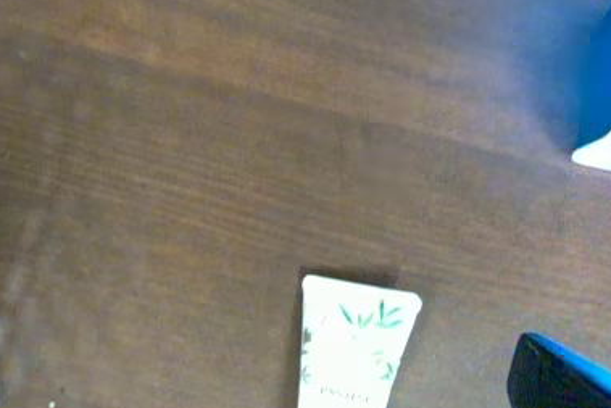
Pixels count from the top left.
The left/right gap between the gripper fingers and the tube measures six centimetres right.
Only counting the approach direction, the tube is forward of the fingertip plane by nineteen centimetres.
